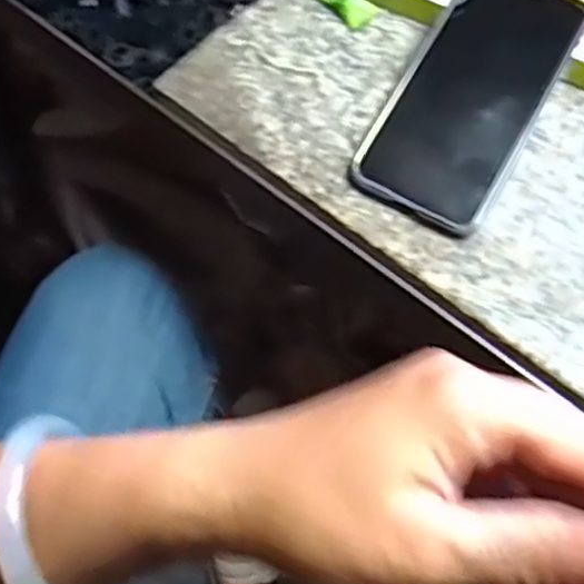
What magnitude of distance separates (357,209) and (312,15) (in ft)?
0.467

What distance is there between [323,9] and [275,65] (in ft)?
0.179

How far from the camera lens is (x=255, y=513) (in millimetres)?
217

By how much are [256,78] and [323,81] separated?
39 millimetres

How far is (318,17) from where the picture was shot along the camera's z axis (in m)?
0.473

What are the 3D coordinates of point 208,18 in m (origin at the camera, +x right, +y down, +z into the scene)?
(-0.051, -0.167, 0.472)

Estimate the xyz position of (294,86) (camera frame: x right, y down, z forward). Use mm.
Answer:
(1, -119, 448)

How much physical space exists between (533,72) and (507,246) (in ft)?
0.318

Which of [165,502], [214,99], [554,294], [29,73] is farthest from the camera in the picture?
[29,73]

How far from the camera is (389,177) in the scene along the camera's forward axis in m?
0.410

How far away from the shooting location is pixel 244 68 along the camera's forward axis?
453 mm

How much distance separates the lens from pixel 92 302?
1.645 feet

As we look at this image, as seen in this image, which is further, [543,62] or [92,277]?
[92,277]

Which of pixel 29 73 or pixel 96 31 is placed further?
pixel 29 73

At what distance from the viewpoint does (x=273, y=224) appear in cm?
103.6

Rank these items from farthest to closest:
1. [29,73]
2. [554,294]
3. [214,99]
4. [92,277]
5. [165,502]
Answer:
[29,73], [92,277], [214,99], [554,294], [165,502]

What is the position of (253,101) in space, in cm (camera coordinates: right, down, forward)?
(-2.2, -10.8, 44.2)

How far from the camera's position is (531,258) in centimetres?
40.1

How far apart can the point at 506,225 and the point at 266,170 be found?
0.434ft

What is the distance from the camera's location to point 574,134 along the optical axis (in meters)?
0.435

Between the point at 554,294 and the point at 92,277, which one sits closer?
the point at 554,294

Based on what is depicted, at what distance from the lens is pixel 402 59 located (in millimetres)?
458

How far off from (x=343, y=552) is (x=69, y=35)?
375 mm
